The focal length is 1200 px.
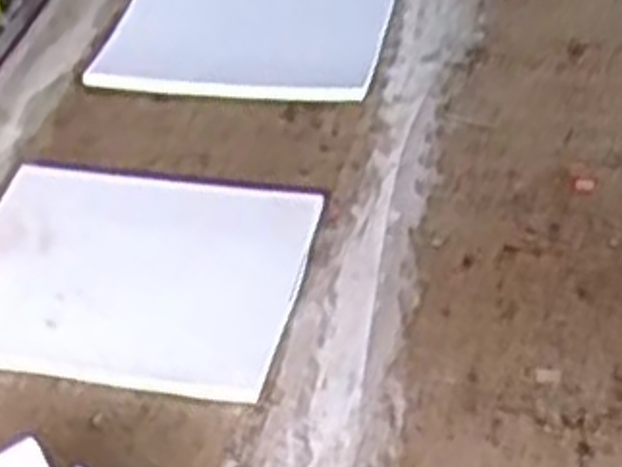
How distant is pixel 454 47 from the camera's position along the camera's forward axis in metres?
1.124

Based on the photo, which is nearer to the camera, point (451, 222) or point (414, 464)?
point (414, 464)

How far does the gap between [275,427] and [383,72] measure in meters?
0.409

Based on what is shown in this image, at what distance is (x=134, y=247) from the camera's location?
0.919m

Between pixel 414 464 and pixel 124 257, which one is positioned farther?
pixel 124 257

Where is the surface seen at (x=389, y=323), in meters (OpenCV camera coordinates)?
(0.057, 0.066, 0.877)

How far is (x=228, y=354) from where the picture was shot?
85.5 centimetres

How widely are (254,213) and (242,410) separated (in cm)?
18.5

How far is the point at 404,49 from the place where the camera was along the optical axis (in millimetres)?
1115

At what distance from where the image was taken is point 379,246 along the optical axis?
3.082 ft

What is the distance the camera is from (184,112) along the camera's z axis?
108.2 centimetres

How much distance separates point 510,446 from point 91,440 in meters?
0.281

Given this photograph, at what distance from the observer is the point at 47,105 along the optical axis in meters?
1.090

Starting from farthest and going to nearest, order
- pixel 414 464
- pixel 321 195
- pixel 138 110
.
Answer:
pixel 138 110 → pixel 321 195 → pixel 414 464

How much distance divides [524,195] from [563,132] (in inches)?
3.22

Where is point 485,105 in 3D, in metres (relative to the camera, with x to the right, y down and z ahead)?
(0.154, -0.113, 1.054)

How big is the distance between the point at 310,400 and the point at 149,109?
1.243ft

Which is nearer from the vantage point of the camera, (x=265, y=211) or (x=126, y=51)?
(x=265, y=211)

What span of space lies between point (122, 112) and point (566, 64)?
1.334ft

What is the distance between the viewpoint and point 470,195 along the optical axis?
0.981m

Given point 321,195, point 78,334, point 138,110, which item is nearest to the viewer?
point 78,334

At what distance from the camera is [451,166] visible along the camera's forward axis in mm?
1000

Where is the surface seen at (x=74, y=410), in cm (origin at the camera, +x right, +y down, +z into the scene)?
(-16.2, 12.1, 82.9)
